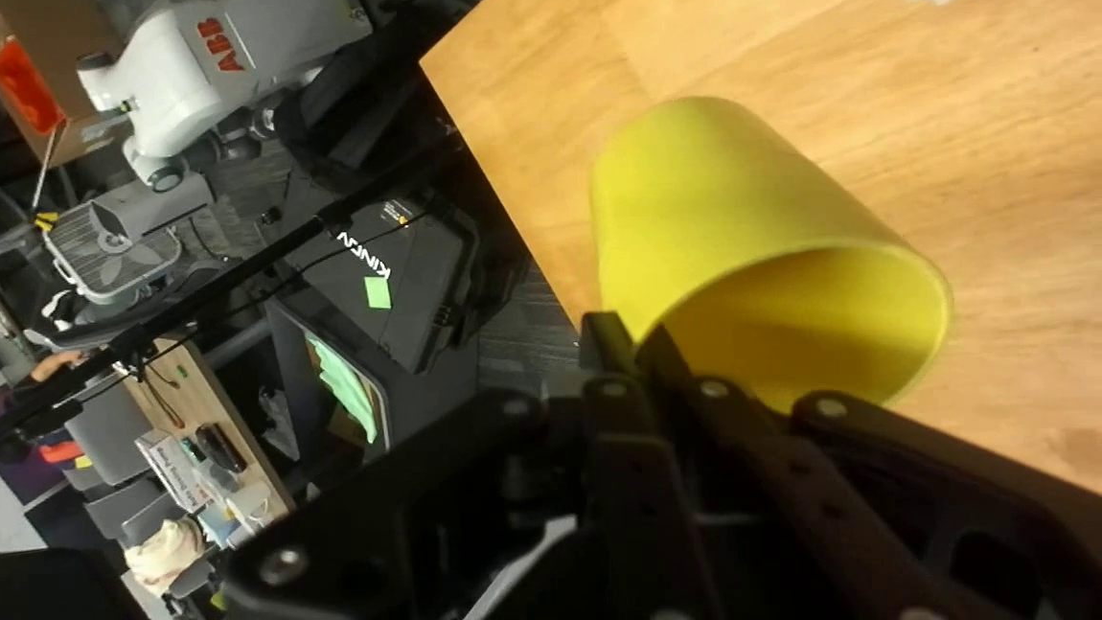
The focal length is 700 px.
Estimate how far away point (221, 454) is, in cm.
229.2
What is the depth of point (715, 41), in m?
0.47
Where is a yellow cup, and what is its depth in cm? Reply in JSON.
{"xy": [750, 262], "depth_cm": 13.8}
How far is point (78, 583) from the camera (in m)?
0.79
